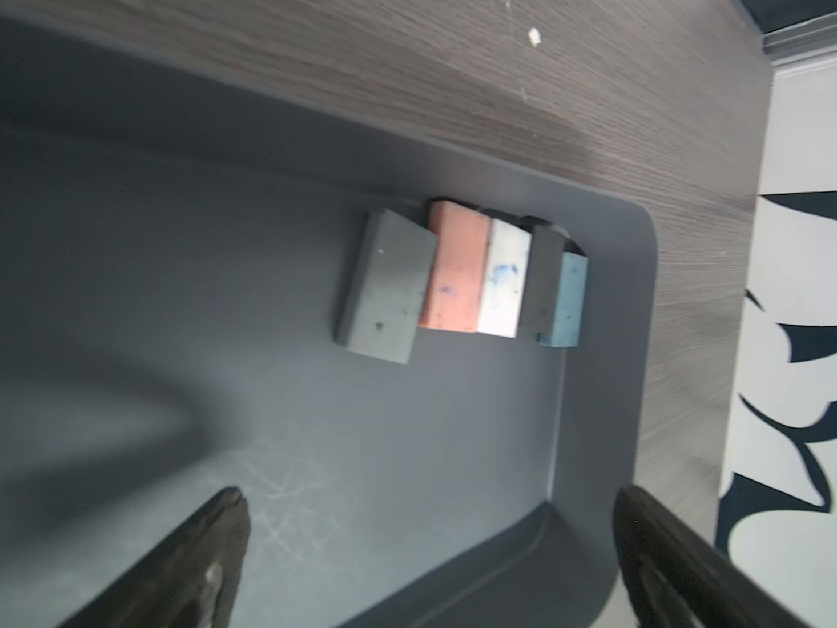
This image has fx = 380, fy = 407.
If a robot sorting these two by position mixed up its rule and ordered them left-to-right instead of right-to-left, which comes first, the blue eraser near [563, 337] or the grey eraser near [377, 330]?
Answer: The grey eraser
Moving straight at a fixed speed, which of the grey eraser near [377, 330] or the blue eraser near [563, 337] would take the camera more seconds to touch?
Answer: The blue eraser
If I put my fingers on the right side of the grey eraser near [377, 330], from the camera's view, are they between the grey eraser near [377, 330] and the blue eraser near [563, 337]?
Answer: Yes
